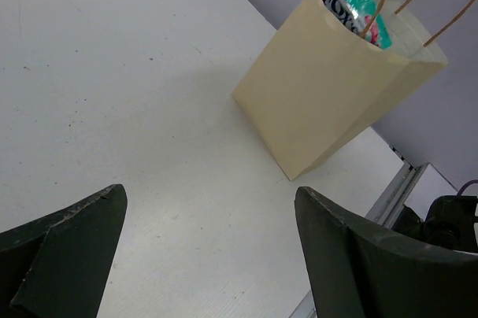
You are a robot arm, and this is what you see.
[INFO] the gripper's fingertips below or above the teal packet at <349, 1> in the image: below
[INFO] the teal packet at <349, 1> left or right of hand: right
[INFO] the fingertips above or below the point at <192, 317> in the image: above
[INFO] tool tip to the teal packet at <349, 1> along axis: 29.4 cm
